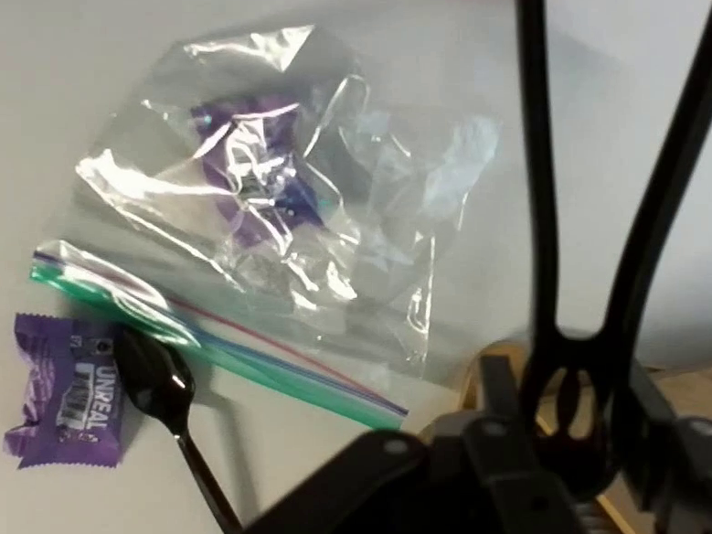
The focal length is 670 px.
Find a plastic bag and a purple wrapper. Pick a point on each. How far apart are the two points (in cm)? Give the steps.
Plastic bag: at (258, 227), depth ≈ 29.7 cm
Purple wrapper: at (67, 434), depth ≈ 30.6 cm
Difference across the image ≈ 12.9 cm
Depth difference = 30.6 - 29.7 = 0.9 cm
Straight-line distance = √(difference across the image² + depth difference²) = √(12.9² + 0.9²) = 12.9 cm
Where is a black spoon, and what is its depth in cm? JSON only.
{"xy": [152, 366], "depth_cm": 30.3}
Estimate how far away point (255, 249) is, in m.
0.30
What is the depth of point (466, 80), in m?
0.30
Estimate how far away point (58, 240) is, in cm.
29.5
